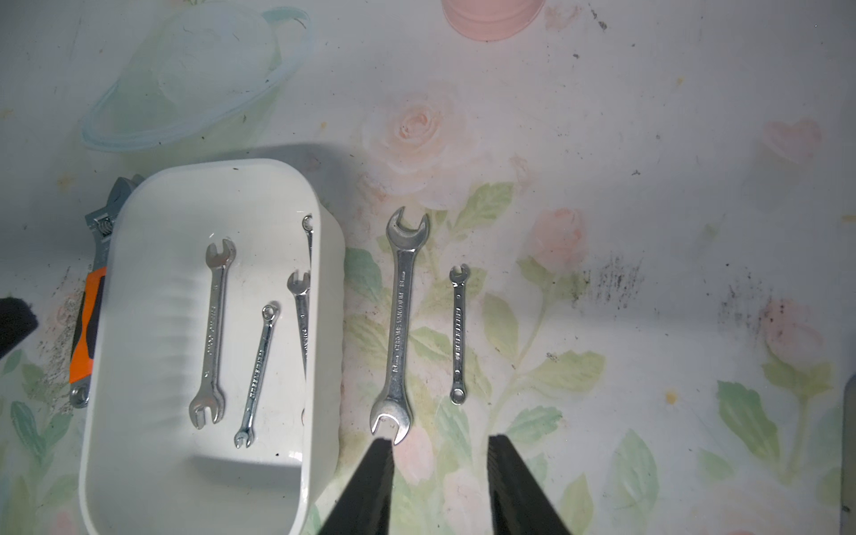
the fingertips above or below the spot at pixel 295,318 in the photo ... below
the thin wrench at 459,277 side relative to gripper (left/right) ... right
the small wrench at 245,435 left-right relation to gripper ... left
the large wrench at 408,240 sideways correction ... 2.0 cm left
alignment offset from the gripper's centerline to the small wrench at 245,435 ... 15.5 cm left and 13.5 cm down
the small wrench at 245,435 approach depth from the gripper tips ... 10.3 cm
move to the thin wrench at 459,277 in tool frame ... 2.2 cm right, 2.2 cm down and 15.2 cm forward
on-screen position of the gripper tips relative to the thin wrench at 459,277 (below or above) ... below
